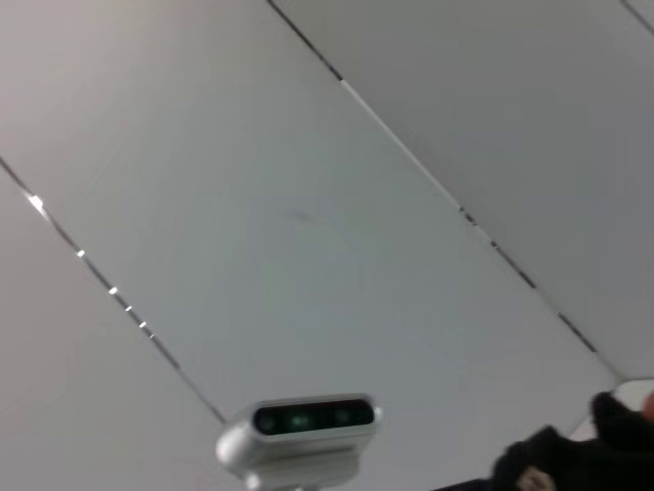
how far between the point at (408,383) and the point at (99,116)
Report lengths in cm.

50.7

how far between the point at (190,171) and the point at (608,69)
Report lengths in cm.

49.5

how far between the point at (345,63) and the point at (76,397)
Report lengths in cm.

51.9

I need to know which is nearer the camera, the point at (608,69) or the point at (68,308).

point at (608,69)

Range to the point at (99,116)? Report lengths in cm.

77.8

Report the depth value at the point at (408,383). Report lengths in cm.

76.3

